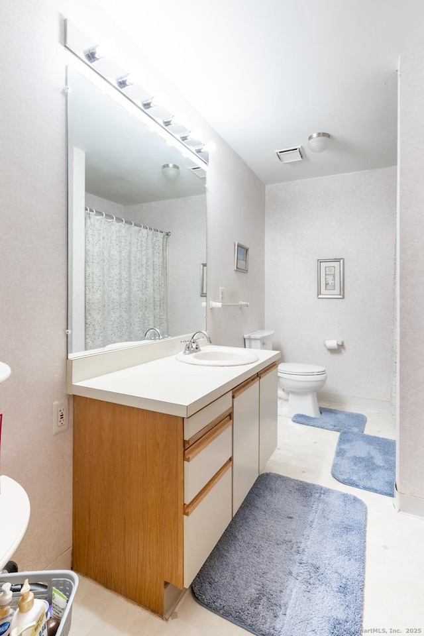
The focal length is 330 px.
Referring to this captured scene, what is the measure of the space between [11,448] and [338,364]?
2981 mm

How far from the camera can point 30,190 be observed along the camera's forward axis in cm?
113

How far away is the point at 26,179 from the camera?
3.67 feet

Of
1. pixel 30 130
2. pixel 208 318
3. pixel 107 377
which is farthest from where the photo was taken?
pixel 208 318

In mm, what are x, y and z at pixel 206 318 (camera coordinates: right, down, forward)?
(-40, 7, 2318)

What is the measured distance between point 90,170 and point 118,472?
1.22 m

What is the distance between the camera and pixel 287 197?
348 cm

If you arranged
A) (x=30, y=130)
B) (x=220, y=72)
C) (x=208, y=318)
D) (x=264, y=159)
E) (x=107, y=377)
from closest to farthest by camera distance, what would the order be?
1. (x=30, y=130)
2. (x=107, y=377)
3. (x=220, y=72)
4. (x=208, y=318)
5. (x=264, y=159)

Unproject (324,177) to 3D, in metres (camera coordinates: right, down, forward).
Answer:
(1.14, -1.42, 3.31)

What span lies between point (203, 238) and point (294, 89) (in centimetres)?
103

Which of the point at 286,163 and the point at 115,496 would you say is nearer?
the point at 115,496

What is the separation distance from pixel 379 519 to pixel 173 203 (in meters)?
2.02

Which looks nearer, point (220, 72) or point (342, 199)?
point (220, 72)

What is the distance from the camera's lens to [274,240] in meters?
3.57

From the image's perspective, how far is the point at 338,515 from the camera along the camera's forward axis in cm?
166

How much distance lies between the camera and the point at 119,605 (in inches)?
46.7

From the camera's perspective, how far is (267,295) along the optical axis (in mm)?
3637

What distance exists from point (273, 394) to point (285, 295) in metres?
1.76

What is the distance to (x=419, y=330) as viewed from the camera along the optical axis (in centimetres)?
164

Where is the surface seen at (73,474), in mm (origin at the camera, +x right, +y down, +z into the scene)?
(-555, 630, 1316)

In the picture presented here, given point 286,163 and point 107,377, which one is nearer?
point 107,377

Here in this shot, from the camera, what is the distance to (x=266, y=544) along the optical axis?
1.47m

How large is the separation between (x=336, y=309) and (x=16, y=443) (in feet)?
9.76
